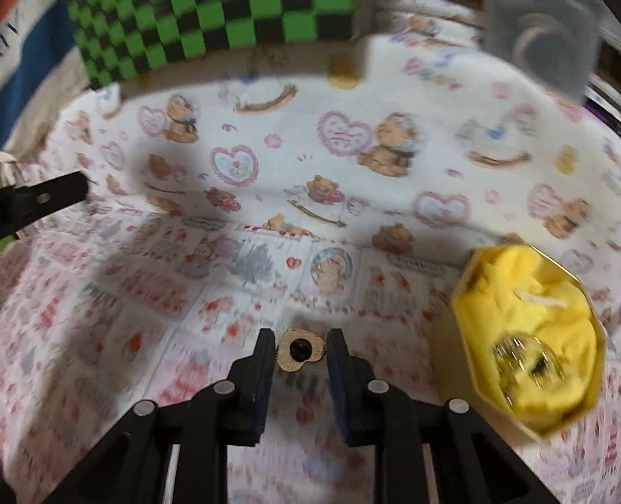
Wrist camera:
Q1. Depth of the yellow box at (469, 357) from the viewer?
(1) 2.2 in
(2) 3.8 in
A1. 2

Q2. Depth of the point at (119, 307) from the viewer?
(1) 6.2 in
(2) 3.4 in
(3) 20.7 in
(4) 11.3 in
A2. 1

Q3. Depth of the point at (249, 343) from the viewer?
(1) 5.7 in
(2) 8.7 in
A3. 1

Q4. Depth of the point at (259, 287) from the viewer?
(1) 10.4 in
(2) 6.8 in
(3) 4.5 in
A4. 2

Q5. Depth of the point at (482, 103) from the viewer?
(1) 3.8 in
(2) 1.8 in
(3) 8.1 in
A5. 1

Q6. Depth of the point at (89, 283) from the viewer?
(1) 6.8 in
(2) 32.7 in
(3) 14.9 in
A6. 1

